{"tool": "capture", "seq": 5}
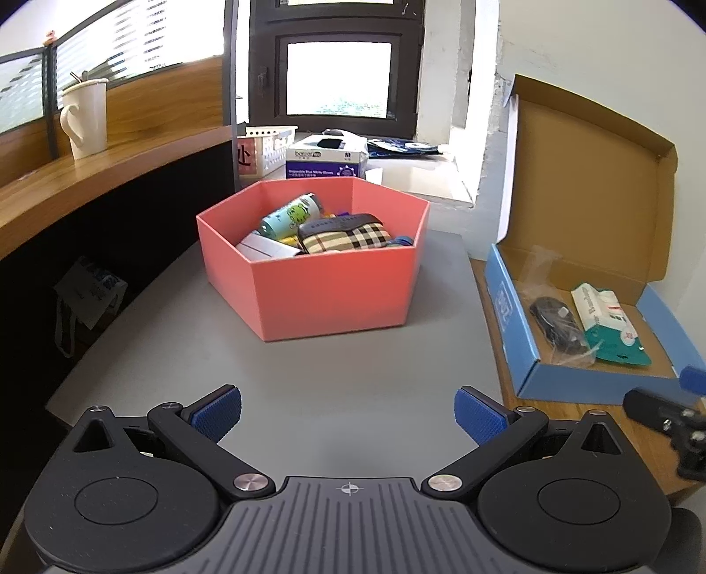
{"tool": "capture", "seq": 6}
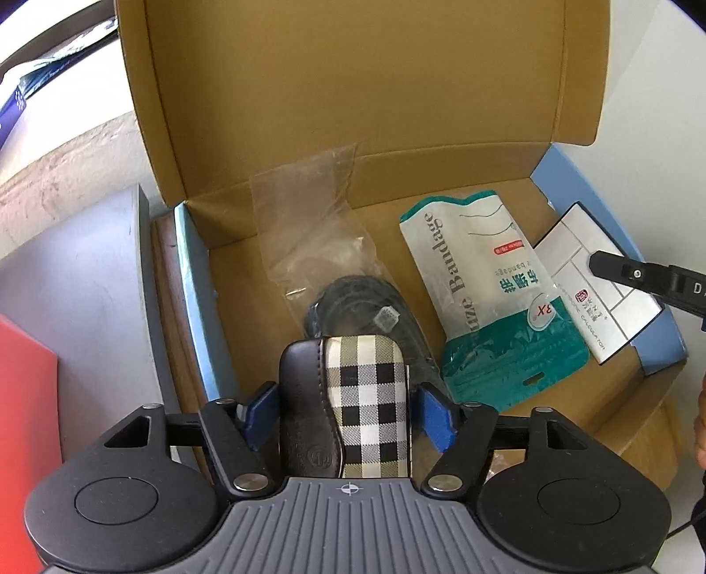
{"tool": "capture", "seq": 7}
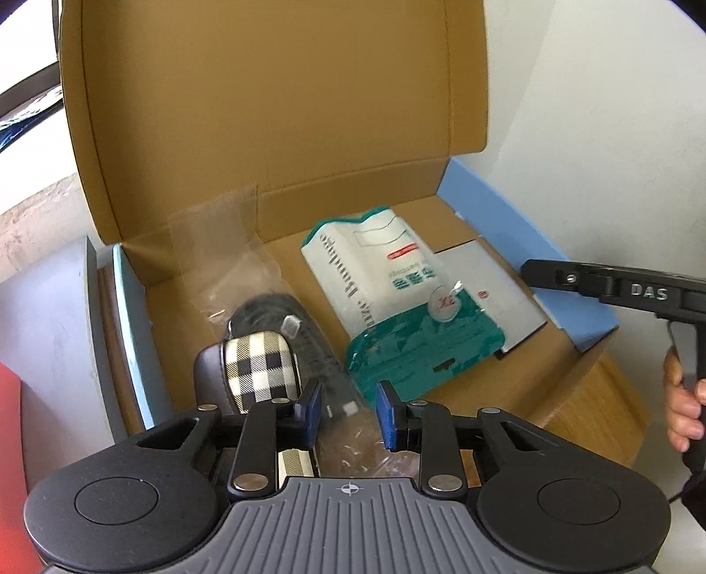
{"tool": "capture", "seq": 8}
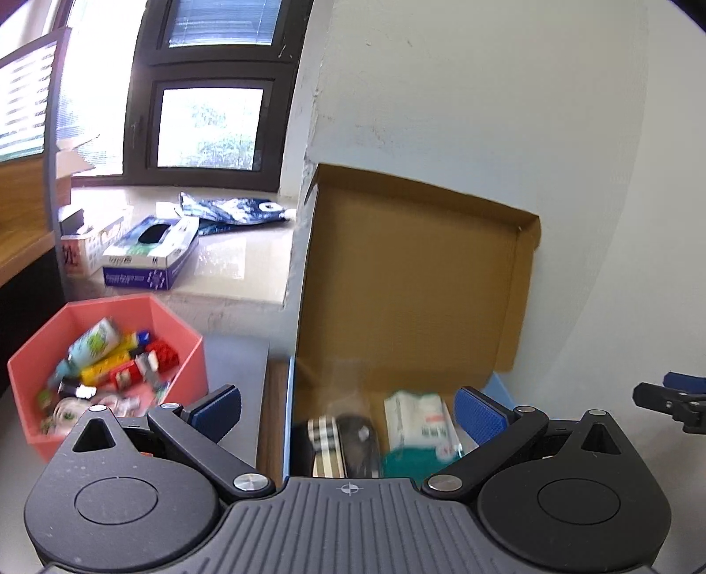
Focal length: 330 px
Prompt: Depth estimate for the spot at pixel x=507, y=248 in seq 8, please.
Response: 46.5 centimeters

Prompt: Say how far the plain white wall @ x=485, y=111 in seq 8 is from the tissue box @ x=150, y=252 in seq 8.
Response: 55.6 centimeters

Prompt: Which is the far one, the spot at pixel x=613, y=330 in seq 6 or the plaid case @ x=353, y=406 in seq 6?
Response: the spot at pixel x=613, y=330 in seq 6

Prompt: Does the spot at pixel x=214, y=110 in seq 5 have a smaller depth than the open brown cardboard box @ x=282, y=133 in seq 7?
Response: no

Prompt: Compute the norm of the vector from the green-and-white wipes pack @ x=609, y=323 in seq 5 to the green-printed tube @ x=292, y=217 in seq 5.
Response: 44.6 centimeters

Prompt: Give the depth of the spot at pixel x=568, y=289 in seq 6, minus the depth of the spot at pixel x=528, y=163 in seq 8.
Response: -20.2 centimeters

